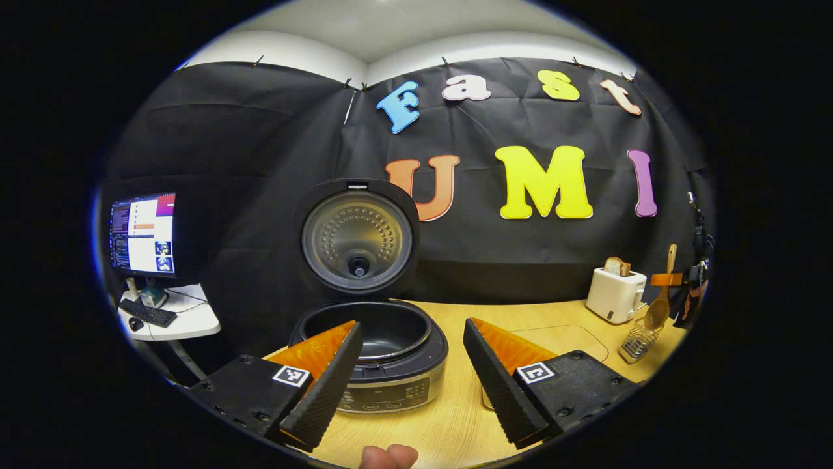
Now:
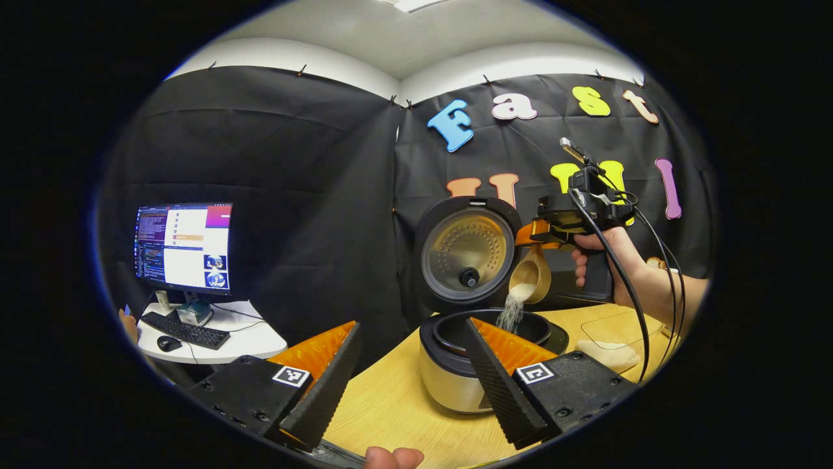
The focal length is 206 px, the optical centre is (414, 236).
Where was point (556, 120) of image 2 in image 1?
[512, 101]
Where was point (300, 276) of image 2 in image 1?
[242, 260]
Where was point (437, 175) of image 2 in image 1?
[378, 157]
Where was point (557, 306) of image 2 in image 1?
[493, 300]
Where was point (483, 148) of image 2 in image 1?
[427, 130]
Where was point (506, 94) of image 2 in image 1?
[462, 75]
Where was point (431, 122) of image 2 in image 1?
[380, 104]
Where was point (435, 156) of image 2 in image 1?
[379, 137]
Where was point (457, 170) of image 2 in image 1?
[398, 152]
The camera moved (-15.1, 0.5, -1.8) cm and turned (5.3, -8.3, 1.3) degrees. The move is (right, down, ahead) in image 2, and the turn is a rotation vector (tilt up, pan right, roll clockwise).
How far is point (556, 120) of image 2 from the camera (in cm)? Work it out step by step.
Match in image 1: (512, 101)
Lens distortion: too large to triangulate
Depth by eye: about 57.6 cm
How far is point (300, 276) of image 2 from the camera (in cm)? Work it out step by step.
Match in image 1: (242, 260)
Lens distortion: too large to triangulate
Depth by eye: about 72.1 cm
